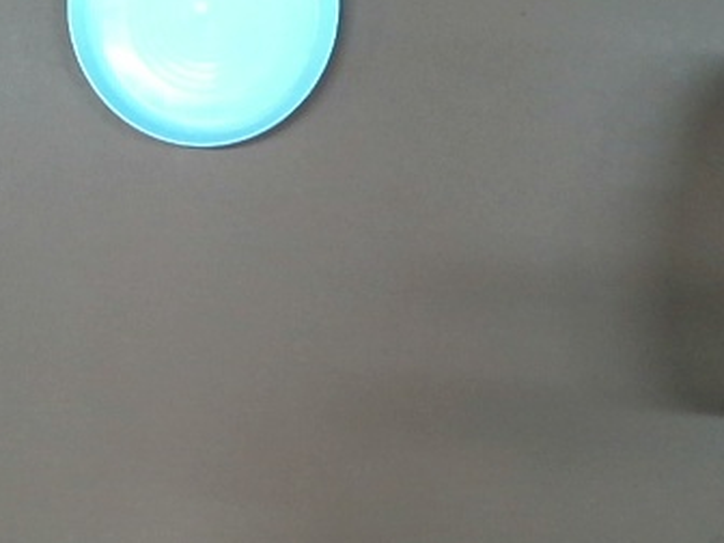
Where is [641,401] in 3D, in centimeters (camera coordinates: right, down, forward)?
(20.5, 9.7, 64.1)

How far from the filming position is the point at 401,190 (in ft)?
1.988

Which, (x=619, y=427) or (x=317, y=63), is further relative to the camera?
(x=619, y=427)

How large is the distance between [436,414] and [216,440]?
16.6 centimetres

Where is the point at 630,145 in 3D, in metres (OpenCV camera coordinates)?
(0.186, -0.088, 0.613)

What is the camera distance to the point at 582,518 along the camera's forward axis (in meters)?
0.651

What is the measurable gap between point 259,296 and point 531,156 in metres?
0.217

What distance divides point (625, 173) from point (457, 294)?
14.4 centimetres

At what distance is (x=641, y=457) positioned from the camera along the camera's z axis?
2.123ft

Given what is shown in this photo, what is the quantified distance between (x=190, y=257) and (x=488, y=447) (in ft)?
0.865

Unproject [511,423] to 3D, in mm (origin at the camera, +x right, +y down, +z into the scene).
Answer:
(110, 114, 636)

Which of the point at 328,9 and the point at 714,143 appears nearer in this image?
the point at 328,9

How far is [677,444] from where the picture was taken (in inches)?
25.50

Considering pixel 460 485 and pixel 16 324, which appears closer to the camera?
pixel 16 324

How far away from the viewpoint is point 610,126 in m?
0.610

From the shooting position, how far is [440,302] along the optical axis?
24.39 inches

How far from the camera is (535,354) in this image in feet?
2.067

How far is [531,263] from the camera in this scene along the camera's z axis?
62.0cm

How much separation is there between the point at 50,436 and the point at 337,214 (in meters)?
0.275

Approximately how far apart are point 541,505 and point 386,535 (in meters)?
0.120

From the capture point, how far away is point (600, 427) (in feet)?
2.105
